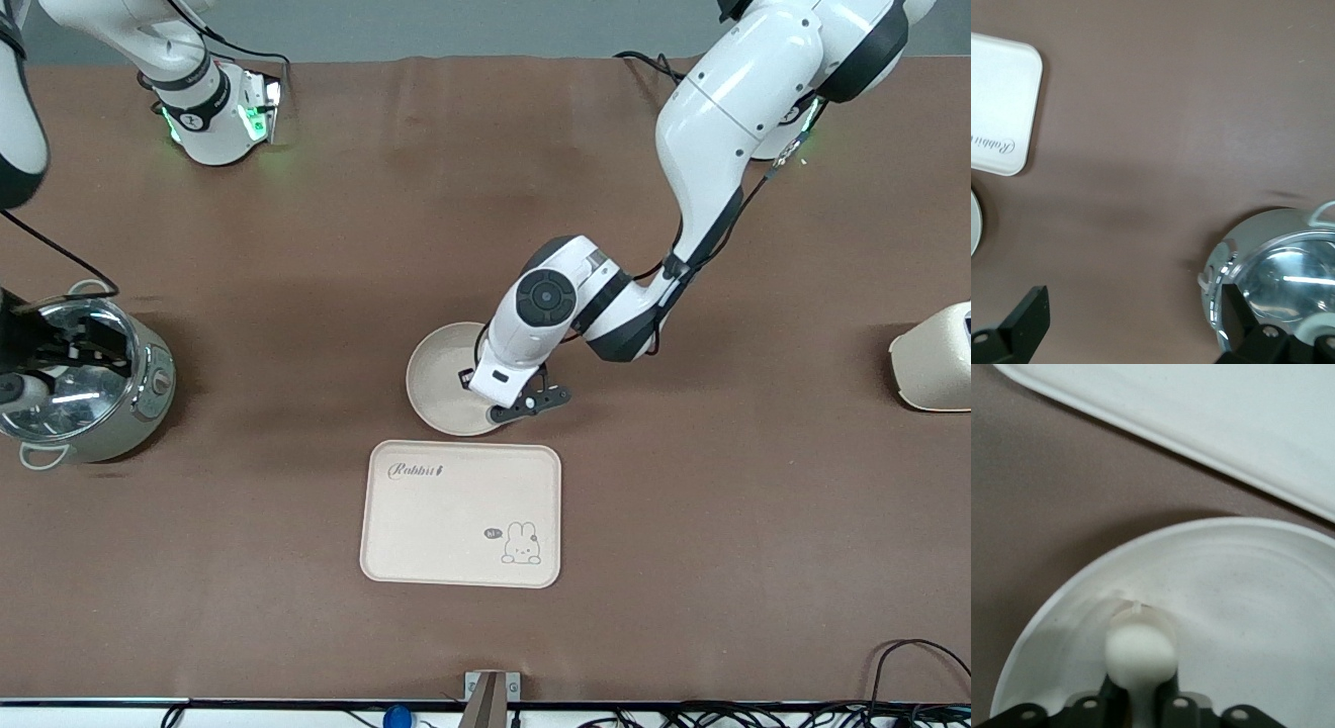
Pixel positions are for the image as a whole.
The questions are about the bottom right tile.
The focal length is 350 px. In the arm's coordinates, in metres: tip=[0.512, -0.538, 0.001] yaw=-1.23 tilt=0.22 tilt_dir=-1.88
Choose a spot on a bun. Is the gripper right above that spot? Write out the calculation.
Bun: at (1140, 651)
Where the gripper would land: (1143, 691)
Gap right in the image: about -0.004 m
Gap up in the image: about 0.034 m
Image right, in the arm's axes = (cos(yaw), sin(yaw)) = (cos(-1.23), sin(-1.23)) = (0.334, -0.942)
Image up, in the arm's axes = (-sin(yaw), cos(yaw)) = (0.942, 0.334)
Move = gap right * image right + gap up * image up = -0.004 * (0.334, -0.942) + 0.034 * (0.942, 0.334) = (0.031, 0.015) m
New position = tip + move = (0.512, -0.538) + (0.031, 0.015) = (0.543, -0.523) m
Length of the move = sqrt(0.031^2 + 0.015^2) = 0.034 m
Lined up (within 0.02 m)? 0.034 >= 0.02, so no
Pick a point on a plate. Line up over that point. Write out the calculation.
Plate: at (1297, 610)
Where the gripper would land: (1143, 691)
Gap right in the image: about 0.074 m
Gap up in the image: about 0.035 m
Image right, in the arm's axes = (cos(yaw), sin(yaw)) = (cos(-1.23), sin(-1.23)) = (0.334, -0.942)
Image up, in the arm's axes = (-sin(yaw), cos(yaw)) = (0.942, 0.334)
Move = gap right * image right + gap up * image up = 0.074 * (0.334, -0.942) + 0.035 * (0.942, 0.334) = (0.058, -0.058) m
New position = tip + move = (0.512, -0.538) + (0.058, -0.058) = (0.570, -0.596) m
Length of the move = sqrt(0.058^2 + (-0.058)^2) = 0.082 m
Lined up already (within 0.02 m)? 0.082 >= 0.02, so no
